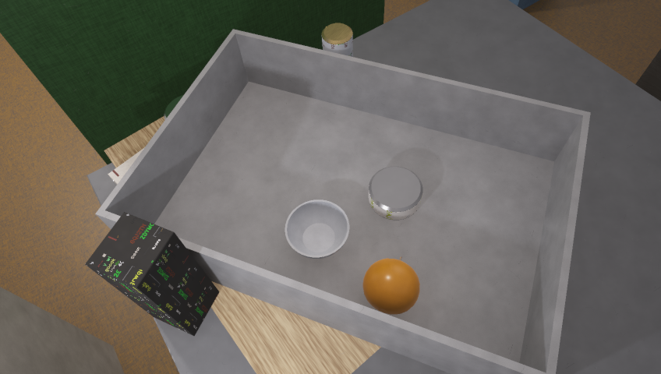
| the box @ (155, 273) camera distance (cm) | 50.4 |
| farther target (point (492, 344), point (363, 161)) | point (363, 161) |
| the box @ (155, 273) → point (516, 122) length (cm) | 57.6 |
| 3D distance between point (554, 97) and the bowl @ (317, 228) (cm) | 51.0 |
